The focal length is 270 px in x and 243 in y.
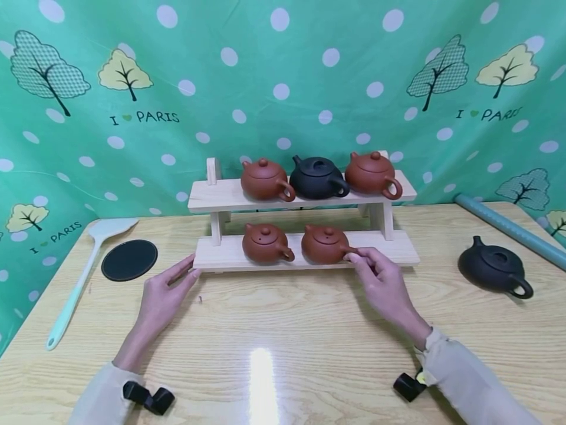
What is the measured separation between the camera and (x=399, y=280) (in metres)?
0.400

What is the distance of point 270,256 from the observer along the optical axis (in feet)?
1.505

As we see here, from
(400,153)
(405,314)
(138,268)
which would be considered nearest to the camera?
(405,314)

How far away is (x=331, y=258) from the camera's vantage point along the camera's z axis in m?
0.458

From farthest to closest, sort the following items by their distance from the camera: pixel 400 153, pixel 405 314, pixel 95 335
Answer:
pixel 400 153 → pixel 95 335 → pixel 405 314

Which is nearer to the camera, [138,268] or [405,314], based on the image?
[405,314]

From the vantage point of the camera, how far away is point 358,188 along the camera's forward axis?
47.0cm

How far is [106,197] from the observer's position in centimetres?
58.0

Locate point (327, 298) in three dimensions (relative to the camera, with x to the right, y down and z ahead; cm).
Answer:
(7.7, 16.4, 48.2)

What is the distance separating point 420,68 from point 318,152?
21.2 cm

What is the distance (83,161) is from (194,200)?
24.5 cm

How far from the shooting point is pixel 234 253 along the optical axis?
49.3cm

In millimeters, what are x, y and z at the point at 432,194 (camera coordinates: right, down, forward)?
(334, -44, 645)

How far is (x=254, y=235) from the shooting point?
1.499ft

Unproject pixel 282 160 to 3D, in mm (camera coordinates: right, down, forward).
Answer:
(-1, -114, 547)

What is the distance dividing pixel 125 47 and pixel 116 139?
16.4cm

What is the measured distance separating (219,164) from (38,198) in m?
0.392

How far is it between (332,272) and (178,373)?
0.306 meters

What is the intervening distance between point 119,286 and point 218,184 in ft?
0.923

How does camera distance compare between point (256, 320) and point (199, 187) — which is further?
point (199, 187)

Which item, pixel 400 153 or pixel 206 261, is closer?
pixel 206 261

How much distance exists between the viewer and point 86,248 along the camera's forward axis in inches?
22.18

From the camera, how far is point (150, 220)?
62.7 cm
